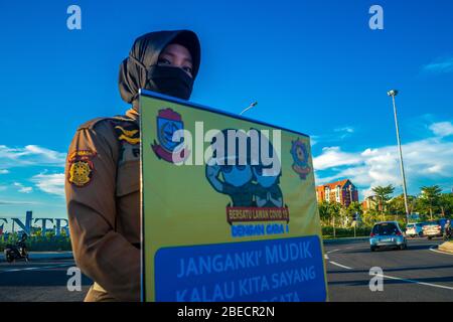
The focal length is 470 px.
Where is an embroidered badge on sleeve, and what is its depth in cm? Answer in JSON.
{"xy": [81, 167], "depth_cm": 137.2}
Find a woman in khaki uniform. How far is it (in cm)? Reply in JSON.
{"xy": [120, 167], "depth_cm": 144.5}
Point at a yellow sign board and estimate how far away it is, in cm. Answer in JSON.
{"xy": [227, 207], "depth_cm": 150.9}
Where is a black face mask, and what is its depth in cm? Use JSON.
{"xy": [169, 82], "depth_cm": 172.9}
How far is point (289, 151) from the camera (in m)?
1.838
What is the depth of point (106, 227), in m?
1.350
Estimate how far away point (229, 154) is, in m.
1.568
